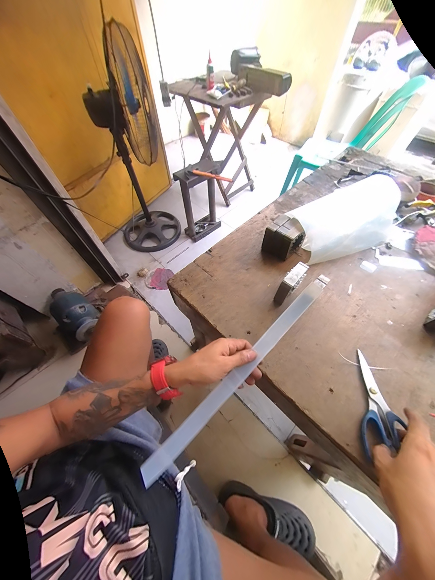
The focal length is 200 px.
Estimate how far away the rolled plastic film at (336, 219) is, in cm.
50.8
